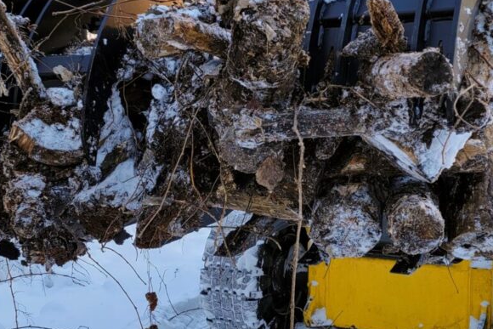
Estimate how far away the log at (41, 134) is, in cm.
235.2
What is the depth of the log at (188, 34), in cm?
201.6
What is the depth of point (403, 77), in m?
1.872
